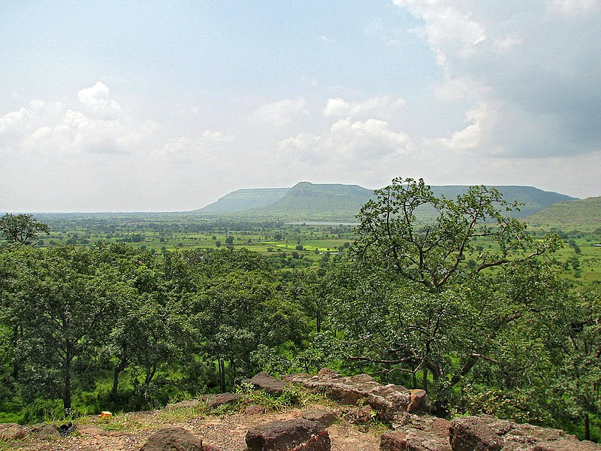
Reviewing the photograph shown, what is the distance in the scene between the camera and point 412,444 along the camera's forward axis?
7945 mm

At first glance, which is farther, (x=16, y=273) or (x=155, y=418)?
(x=16, y=273)

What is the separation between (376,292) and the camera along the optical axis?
52.6 ft

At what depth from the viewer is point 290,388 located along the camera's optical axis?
1148 cm

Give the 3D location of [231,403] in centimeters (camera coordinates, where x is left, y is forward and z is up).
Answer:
(205, 1089, -529)

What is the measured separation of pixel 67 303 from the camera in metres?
19.8

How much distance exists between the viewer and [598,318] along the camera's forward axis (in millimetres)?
16891

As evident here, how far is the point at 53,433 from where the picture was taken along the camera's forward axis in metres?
8.29

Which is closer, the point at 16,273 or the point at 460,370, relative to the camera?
the point at 460,370

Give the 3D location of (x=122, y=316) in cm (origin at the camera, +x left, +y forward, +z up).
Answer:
(984, 2017, -499)

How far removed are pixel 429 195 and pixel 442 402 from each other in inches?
327

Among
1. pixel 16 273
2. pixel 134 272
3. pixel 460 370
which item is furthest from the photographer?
pixel 134 272

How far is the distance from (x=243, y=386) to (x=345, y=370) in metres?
6.63

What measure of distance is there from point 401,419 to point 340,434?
167cm

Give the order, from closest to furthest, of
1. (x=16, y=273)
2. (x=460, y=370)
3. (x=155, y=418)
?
(x=155, y=418)
(x=460, y=370)
(x=16, y=273)

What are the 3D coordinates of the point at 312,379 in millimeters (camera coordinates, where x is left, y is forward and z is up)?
(-435, 12836, -5390)

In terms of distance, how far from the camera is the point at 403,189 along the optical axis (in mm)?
16562

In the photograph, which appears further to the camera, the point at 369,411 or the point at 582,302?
the point at 582,302

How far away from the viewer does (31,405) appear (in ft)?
68.2

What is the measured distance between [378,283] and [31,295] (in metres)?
17.9

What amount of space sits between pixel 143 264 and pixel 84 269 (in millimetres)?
6796

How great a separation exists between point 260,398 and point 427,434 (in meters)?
4.86

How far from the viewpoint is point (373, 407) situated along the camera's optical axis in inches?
413
